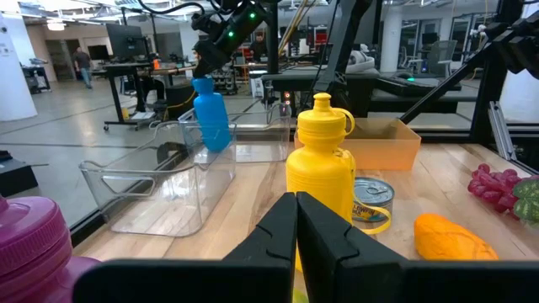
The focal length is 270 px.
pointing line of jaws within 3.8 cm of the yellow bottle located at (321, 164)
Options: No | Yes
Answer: No
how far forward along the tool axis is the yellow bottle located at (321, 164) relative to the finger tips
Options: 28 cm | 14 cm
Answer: 14 cm
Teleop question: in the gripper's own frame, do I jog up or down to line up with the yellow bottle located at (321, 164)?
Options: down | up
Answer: down
